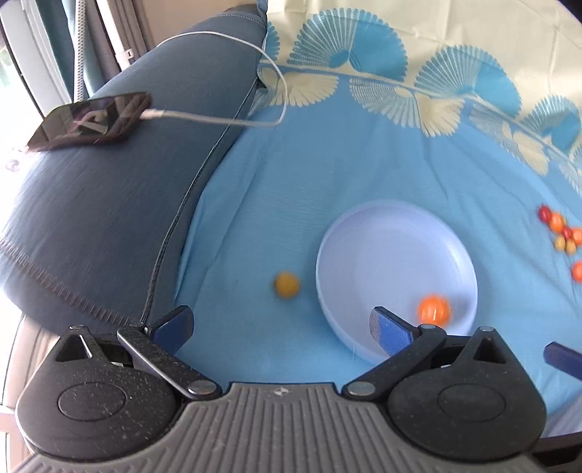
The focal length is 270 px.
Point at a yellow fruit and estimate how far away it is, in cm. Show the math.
Position in the image: (287, 285)
Edge pixels: (274, 285), (300, 285)
Apparent size = 300 - 274 = 26 px
Physical size ≈ 2.8 cm
Depth = focal length * physical size / apparent size = 270 * 2.8 / 26 = 29.1 cm
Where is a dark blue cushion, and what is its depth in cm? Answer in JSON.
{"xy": [86, 230], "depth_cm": 18.4}
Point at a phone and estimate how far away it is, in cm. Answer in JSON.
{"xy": [104, 120], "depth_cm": 20.8}
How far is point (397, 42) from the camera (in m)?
0.414
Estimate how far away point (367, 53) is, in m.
0.449
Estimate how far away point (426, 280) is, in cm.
28.3
